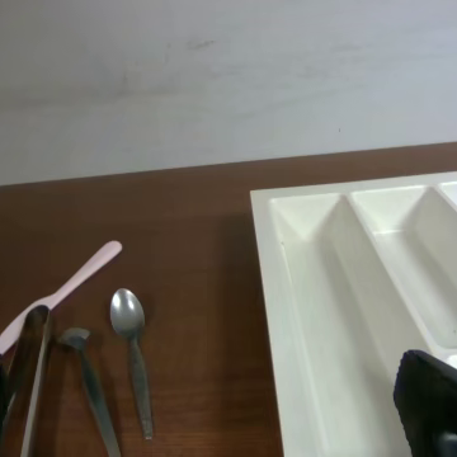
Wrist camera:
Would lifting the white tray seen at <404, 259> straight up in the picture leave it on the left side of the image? no
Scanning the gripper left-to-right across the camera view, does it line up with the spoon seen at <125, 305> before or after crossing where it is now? before
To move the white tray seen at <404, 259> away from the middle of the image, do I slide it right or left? right
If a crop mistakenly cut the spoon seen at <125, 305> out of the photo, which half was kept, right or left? right
